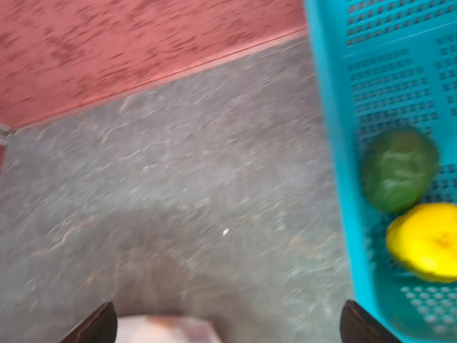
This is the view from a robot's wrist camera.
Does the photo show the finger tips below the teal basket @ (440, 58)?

yes

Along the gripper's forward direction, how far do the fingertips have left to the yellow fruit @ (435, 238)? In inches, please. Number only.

4

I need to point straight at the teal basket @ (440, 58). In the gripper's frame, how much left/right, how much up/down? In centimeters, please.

right by 27; up by 9

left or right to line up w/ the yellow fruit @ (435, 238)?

right

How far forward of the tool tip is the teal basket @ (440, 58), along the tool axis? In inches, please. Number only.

10

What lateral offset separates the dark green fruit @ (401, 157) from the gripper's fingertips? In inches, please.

right by 7

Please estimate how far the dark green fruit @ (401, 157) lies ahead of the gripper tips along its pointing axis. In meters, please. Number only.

0.14

